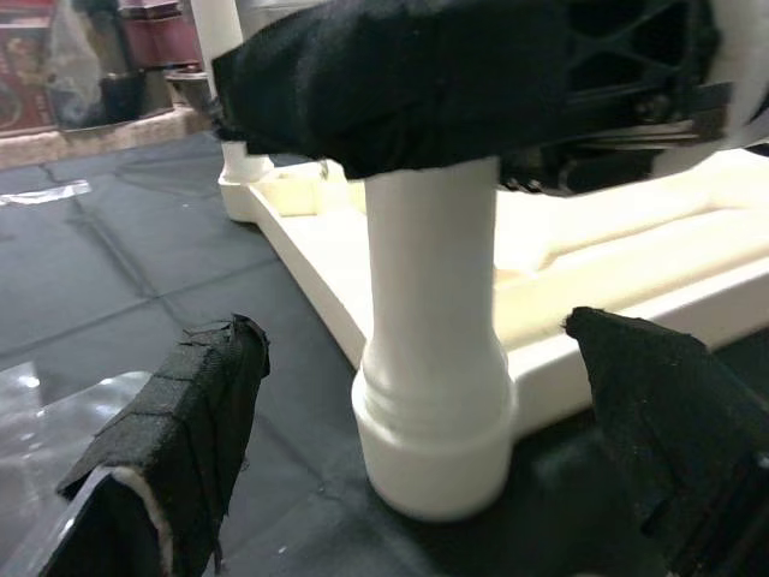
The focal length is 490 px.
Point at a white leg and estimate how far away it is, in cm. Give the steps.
Location: (434, 397)
Edge pixels: (366, 347), (496, 337)
Size in the image = sqrt((496 - 366)^2 + (347 - 337)^2) = 130 px
True size ≈ 4.0 cm
Depth = focal length * true size / size in the image = 490 * 4.0 / 130 = 15.1 cm
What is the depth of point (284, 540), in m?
0.16
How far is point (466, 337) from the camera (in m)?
0.14
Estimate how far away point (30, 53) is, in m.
0.93
